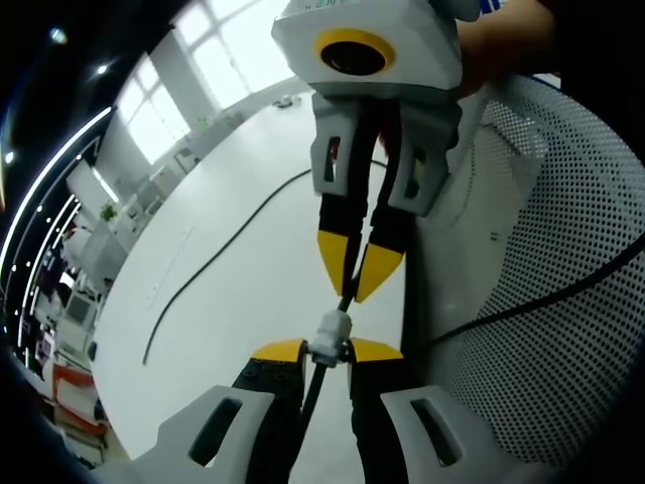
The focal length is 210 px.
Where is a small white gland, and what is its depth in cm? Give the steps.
Location: (331, 331)
Opposite edges: (316, 330), (343, 343)
Span in the image = √((343 - 316)² + (343 - 330)²) = 30 px
Real span ≈ 1.6 cm
Distance = focal length · real span / span in the image = 210 · 1.6 / 30 = 11.2 cm
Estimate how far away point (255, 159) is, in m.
0.692
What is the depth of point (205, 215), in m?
0.562
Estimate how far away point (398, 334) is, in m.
0.209
